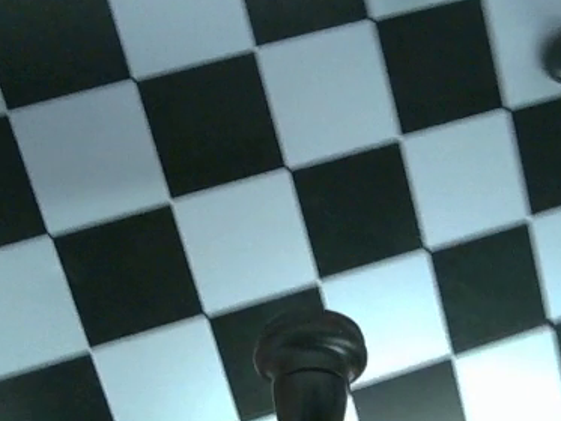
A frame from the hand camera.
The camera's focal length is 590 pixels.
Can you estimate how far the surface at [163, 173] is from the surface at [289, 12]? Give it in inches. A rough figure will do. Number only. 2
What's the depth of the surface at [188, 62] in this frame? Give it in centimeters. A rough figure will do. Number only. 15
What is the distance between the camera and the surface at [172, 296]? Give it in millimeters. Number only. 156
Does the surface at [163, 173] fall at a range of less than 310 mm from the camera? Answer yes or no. Yes
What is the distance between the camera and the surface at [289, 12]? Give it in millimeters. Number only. 154
